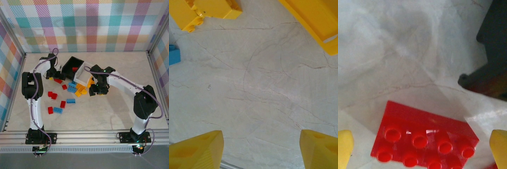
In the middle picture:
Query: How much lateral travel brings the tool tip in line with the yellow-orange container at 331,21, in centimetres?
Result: Right by 5.5 centimetres.
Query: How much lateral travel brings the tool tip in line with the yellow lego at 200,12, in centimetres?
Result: Left by 6.1 centimetres.
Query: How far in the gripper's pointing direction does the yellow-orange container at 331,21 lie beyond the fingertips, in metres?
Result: 0.051 metres.
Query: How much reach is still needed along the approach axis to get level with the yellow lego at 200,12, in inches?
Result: 3.5 inches.
